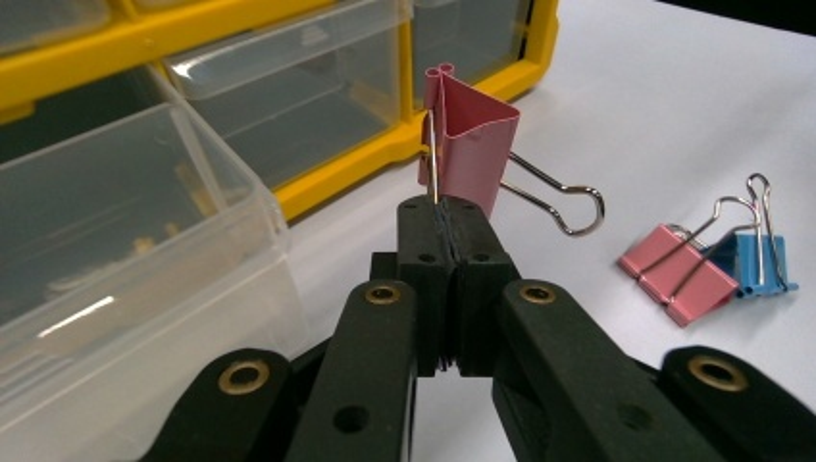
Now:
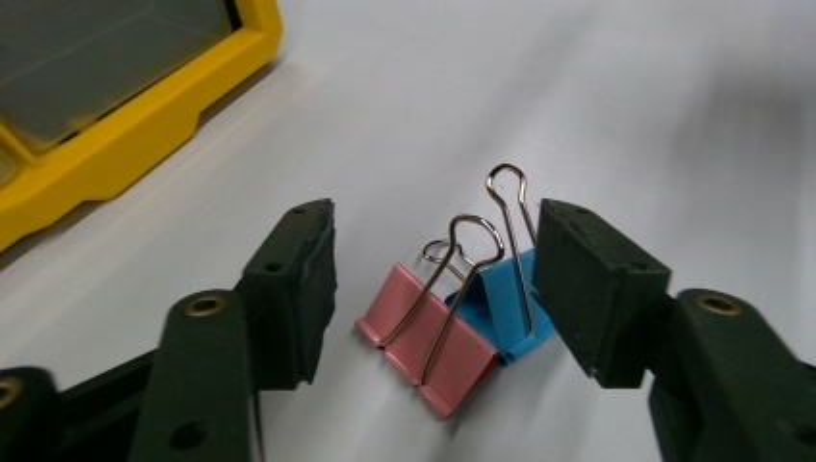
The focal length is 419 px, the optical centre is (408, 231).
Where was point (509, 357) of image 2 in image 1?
[748, 290]
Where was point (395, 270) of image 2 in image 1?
[658, 228]
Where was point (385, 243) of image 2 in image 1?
[630, 219]
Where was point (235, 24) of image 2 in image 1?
[520, 56]
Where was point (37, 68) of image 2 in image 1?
[434, 64]
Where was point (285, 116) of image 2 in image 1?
[545, 125]
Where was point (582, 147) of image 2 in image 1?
[789, 188]
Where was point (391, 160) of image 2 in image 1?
[629, 168]
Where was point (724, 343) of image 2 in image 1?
on the gripper
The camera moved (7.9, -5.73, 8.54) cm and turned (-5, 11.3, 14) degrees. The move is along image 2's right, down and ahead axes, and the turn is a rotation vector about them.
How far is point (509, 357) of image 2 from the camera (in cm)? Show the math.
Match in image 1: (748, 290)
Lens distortion: small
With the camera's turn undone = (748, 290) rotated by (5, -11.3, -14) degrees = (628, 184)
Shift in y = 184 - 357 = -173 px
Pixels from centre = 184 - 231 = -47 px
Depth = (focal length · move down - pixels from centre · move ahead) / shift = (419 · (-5.73) - (-47) · 8.54) / (-173) = (-2400.87 - (-401.38)) / (-173) = -1999.49 / (-173) = 11.6 cm
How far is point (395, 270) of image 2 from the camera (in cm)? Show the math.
Match in image 1: (658, 228)
Lens distortion: small
With the camera's turn undone = (658, 228) rotated by (5, -11.3, -14) degrees = (548, 147)
Shift in x = 548 - 395 = 153 px
Pixels from centre = 548 - 408 = 140 px
Depth = (focal length · move right - pixels from centre · move ahead) / shift = (419 · 7.9 - 140 · 8.54) / 153 = (3310.1 - 1195.6) / 153 = 2114.5 / 153 = 13.8 cm
